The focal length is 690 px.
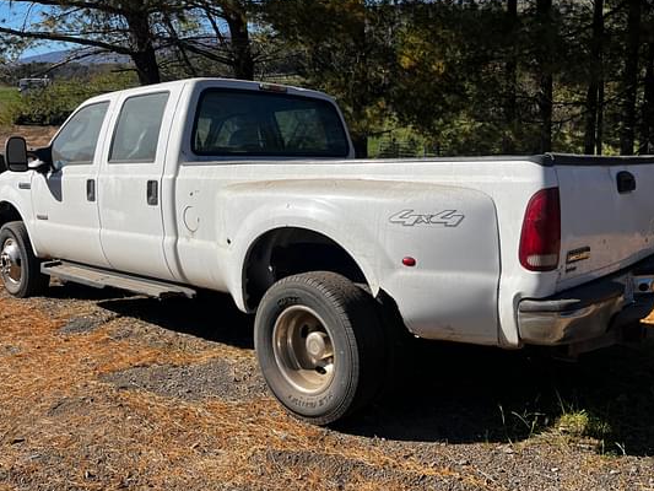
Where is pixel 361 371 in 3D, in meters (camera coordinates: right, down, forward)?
(0.17, 0.62, 3.40)

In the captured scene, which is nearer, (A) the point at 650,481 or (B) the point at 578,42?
(A) the point at 650,481

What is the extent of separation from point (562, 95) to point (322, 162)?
675 cm

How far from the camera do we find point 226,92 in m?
5.05

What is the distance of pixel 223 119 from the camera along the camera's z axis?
5.01 metres

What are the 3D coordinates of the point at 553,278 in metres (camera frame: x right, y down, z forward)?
(0.99, 0.14, 2.99)

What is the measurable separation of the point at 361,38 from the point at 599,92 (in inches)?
146

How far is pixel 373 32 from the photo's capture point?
9.27m

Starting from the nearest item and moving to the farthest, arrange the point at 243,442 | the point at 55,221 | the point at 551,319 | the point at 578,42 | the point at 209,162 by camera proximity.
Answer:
1. the point at 551,319
2. the point at 243,442
3. the point at 209,162
4. the point at 55,221
5. the point at 578,42

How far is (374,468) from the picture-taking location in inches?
127

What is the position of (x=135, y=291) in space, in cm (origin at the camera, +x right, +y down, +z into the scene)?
(-137, 33, 499)

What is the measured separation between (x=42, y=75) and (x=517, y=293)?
39.2 feet

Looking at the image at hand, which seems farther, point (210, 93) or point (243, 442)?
point (210, 93)

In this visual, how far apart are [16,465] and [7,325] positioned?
2.80 m

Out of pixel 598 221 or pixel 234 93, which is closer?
pixel 598 221

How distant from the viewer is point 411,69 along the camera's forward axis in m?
8.98

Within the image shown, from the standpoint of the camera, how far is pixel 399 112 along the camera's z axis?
30.6 feet

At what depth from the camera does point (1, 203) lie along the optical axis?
6934 mm

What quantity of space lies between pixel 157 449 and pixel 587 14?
8.18 meters

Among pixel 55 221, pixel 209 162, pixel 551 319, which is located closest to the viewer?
pixel 551 319

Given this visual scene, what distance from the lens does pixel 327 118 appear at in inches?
225

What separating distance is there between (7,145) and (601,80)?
6.54 meters

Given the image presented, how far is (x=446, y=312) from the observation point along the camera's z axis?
127 inches
